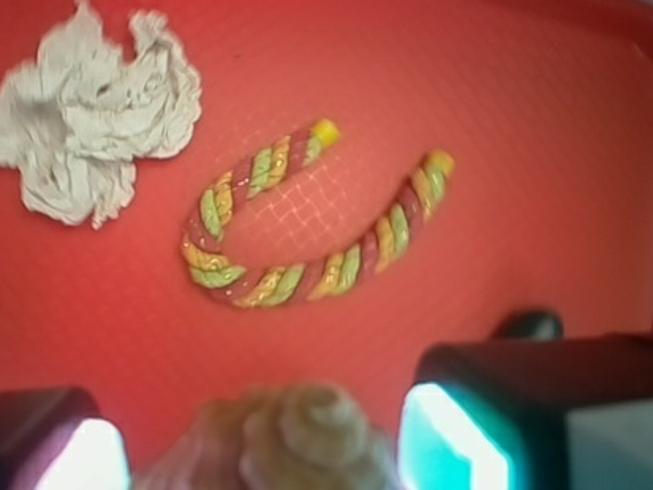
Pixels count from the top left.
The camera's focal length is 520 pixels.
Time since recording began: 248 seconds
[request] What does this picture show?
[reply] A striped, twisted cane-shaped object and a crumpled white piece of material lie on a red surface, with a shell-like object and gripper parts close to the camera.
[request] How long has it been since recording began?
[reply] It has been 248 seconds since recording began.
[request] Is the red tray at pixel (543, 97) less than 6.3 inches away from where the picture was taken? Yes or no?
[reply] no
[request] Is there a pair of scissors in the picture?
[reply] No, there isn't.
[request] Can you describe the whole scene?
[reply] The view looks down on a red surface holding a twisted, hook-shaped piece with yellow, green and dark red stripes, and a crumpled white thing that looks like paper or tissue. A blurry, spiral, shell-like object is at the bottom between dark gripper parts with bright white and teal areas. A small dark object sits near the gripper part on the right.
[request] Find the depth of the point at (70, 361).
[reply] 9.0 inches
